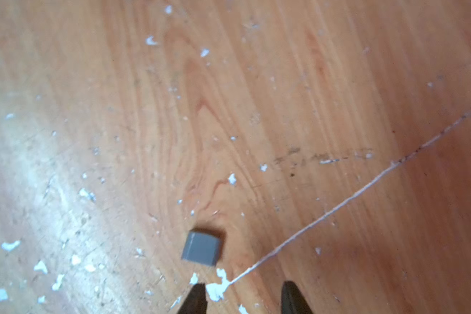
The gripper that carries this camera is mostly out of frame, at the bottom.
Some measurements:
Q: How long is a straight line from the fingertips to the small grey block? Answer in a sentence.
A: Right now, the small grey block is 4.3 cm from the gripper tips.
